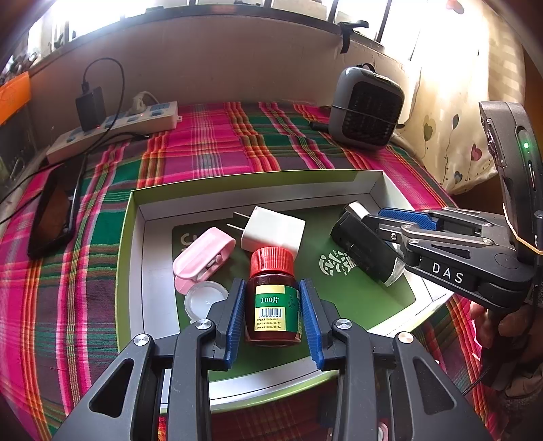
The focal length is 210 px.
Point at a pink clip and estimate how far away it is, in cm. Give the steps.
Position in the image: (204, 254)
Opposite edges: (188, 246), (213, 273)
Span in the image = sqrt((213 - 188)**2 + (273 - 246)**2) = 37 px
Physical span ~ 2.3 cm
Depth = focal length * physical span / span in the image = 210 * 2.3 / 37 = 13.1 cm
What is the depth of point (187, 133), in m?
0.256
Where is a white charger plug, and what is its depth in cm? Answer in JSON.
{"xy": [273, 231], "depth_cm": 14.2}
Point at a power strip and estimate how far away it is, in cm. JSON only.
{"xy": [115, 126], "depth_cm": 22.0}
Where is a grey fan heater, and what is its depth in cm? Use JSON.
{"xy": [368, 109], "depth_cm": 24.9}
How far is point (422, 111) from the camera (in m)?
0.384
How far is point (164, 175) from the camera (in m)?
0.194
